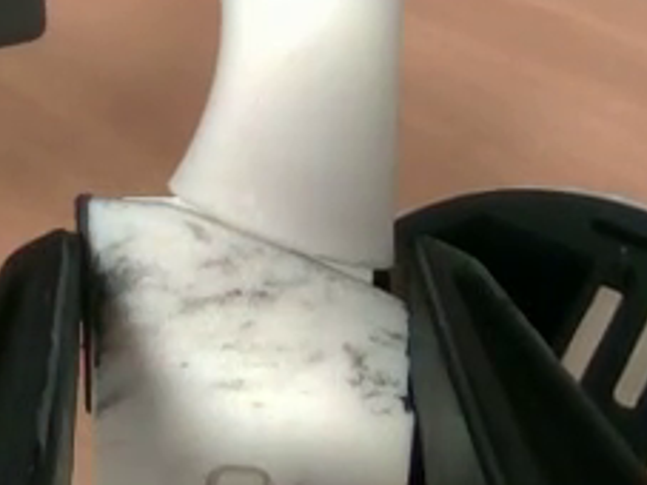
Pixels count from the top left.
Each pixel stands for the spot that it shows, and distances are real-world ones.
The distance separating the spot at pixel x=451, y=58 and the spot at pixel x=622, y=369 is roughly 39.8 centimeters.
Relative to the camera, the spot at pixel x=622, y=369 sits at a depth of 25.7 centimeters.
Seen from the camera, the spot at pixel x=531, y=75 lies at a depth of 61.1 centimeters.
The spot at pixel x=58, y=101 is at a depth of 61.3 centimeters.
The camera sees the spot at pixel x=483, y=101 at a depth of 59.9 centimeters.
